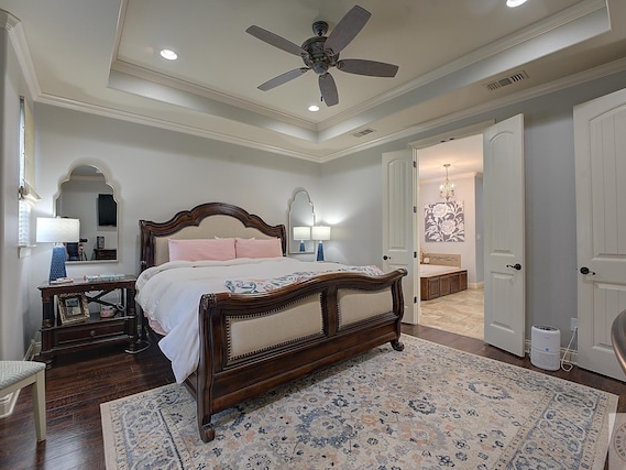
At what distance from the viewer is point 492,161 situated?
325 cm

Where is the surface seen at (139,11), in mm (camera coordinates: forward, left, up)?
(2407, 1365, 1757)

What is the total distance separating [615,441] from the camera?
20.7 inches

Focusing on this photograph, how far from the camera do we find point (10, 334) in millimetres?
2292

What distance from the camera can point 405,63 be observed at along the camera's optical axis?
308cm

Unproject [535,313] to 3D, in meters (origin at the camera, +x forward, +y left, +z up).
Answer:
(3.02, -2.26, -0.79)

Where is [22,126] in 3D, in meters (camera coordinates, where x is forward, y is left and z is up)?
(2.59, 2.43, 0.91)

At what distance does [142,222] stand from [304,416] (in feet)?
9.85

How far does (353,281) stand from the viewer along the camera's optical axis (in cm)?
270

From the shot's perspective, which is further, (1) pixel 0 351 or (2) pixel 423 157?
(2) pixel 423 157

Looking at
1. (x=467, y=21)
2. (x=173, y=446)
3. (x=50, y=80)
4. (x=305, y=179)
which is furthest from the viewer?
(x=305, y=179)

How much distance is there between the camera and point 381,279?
2.96 meters

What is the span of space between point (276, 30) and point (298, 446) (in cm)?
313

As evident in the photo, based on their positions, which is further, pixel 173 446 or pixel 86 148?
pixel 86 148

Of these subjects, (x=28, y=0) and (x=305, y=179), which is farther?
(x=305, y=179)

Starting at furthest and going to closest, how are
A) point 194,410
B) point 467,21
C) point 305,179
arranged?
point 305,179
point 467,21
point 194,410

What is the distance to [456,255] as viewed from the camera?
7.27 meters

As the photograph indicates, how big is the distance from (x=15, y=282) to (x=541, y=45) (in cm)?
476

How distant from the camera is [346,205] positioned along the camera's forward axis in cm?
521

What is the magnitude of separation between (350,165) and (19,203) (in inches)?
163

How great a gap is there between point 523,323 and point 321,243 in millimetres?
3093

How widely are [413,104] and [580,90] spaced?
4.98 feet

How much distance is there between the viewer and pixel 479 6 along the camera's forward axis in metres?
2.30
